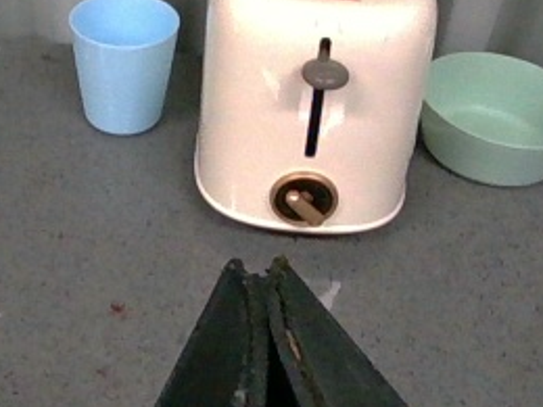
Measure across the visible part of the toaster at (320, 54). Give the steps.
True size ≈ 12.3 cm
Edge pixels: (206, 44), (426, 64)
Size in pixels = √((426 − 206)² + (64 − 44)²) = 221 px
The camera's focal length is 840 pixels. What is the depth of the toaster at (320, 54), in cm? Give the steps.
Depth = focal length × true size / size in pixels = 840 × 12.3 / 221 = 46.8 cm
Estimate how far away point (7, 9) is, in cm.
73.5
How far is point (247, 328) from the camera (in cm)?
8.4
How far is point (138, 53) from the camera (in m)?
0.569
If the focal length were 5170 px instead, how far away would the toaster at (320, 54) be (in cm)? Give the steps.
Depth = focal length × true size / size in pixels = 5170 × 12.3 / 221 = 287.7 cm
